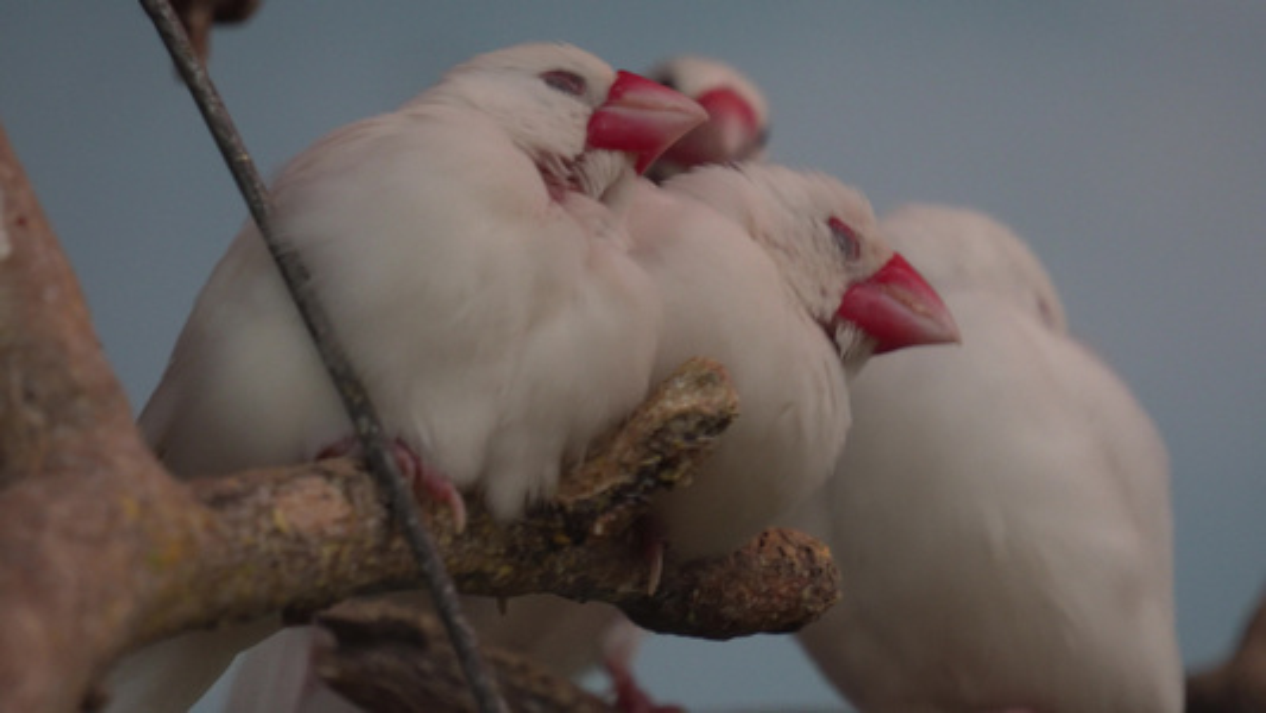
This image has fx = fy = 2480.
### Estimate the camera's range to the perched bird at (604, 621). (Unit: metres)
0.343 m

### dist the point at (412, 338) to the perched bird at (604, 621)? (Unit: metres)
0.095 m

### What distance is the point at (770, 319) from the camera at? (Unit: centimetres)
28.7 cm

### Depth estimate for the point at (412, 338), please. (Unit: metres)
0.259 m

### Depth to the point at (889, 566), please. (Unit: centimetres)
36.3 cm

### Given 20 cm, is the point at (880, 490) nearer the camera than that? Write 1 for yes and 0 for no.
0

